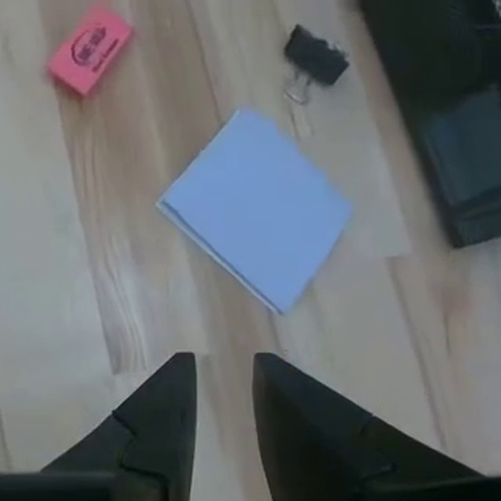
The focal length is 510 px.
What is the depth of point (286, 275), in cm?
23.8
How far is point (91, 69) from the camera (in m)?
0.223
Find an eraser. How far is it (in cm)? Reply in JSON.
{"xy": [80, 61], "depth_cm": 22.1}
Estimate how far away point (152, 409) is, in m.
0.077
